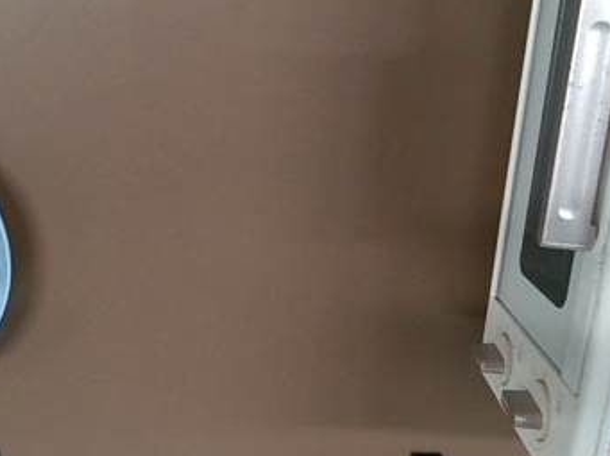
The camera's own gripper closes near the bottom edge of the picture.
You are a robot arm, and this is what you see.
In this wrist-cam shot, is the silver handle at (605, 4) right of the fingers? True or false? True.
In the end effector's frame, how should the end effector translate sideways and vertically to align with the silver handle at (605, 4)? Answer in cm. 17.5 centimetres to the right; 13.2 centimetres up.
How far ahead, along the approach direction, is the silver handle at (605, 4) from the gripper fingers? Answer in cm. Roughly 19.6 centimetres.
